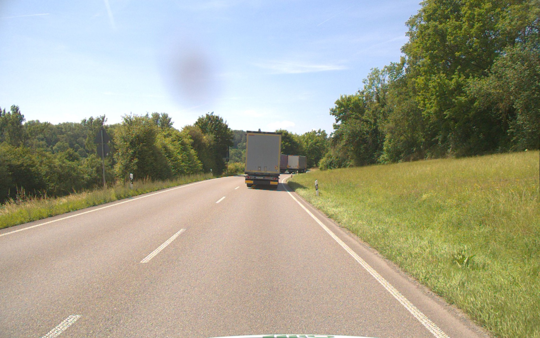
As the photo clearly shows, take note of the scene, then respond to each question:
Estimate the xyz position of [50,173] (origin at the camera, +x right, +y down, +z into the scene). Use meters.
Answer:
(-30.28, 0.89, 61.34)

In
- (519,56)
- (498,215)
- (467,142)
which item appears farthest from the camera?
(467,142)

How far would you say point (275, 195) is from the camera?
2581cm

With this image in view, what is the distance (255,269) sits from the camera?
22.5 ft

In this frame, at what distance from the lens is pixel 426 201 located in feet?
50.4

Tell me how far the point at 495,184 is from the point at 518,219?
15.2 ft

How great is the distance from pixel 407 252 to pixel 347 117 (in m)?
72.6

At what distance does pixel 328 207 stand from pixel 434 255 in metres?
9.48

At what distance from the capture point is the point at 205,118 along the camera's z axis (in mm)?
66802

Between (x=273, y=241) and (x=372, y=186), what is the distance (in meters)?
16.3

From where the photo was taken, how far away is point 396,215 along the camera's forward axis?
14143 millimetres

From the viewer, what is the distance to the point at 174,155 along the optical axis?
4210 cm

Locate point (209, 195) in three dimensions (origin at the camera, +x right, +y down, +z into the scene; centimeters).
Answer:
(-330, 144, 2318)

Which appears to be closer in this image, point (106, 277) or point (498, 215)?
point (106, 277)

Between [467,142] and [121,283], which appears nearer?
[121,283]

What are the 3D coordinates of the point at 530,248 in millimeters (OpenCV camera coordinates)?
(4601, 1395, 8154)

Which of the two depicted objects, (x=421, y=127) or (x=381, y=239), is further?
(x=421, y=127)

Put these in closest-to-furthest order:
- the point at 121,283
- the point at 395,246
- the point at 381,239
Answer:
1. the point at 121,283
2. the point at 395,246
3. the point at 381,239

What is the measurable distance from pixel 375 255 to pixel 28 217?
9.13 m

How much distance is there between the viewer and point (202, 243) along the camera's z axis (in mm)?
9249

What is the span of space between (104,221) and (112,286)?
7.02 meters

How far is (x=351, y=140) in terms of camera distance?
79.9 meters

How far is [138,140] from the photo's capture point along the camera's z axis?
3333cm
